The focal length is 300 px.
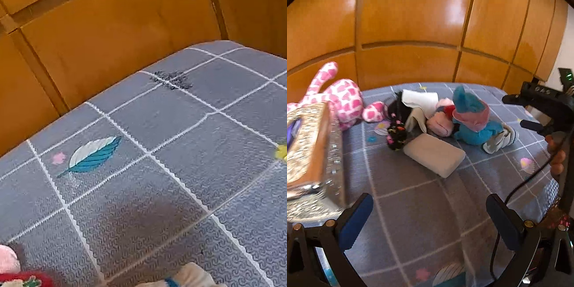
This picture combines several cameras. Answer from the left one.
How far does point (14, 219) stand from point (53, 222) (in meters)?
0.051

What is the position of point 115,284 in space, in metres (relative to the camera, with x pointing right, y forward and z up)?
(-0.018, 0.204, -0.103)

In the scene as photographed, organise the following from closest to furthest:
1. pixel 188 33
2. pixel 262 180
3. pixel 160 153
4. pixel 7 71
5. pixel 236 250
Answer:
pixel 236 250 < pixel 262 180 < pixel 160 153 < pixel 7 71 < pixel 188 33

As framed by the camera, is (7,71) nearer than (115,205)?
No

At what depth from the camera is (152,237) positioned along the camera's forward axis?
232 millimetres

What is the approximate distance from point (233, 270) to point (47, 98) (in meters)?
0.350

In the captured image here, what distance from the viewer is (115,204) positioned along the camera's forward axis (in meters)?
0.266

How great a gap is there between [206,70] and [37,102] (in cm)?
24.9

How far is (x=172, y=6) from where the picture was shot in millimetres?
505

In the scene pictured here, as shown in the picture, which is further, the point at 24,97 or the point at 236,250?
the point at 24,97

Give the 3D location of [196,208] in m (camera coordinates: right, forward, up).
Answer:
(0.045, 0.243, -0.051)

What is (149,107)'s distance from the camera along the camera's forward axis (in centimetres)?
37.8

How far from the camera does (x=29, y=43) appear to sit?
1.283 feet

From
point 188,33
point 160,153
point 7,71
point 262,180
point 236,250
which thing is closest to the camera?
point 236,250

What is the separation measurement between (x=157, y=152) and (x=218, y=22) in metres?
0.402

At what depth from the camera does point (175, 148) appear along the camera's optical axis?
30.8 centimetres

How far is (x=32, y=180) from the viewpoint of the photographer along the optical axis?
325 mm

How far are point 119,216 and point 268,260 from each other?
131mm

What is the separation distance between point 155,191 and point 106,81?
264 millimetres

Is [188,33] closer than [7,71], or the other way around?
[7,71]

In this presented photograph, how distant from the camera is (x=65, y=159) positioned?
13.39 inches

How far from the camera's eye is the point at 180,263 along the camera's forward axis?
0.208 meters

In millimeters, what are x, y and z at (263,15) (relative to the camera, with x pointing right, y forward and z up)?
(307, 648, 324)
